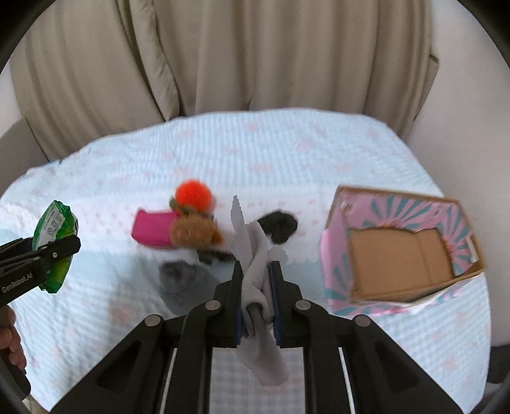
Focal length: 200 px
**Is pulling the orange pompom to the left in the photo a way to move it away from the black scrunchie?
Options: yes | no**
yes

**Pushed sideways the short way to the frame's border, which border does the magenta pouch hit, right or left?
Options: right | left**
left

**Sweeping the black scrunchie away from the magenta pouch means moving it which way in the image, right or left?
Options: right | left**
right

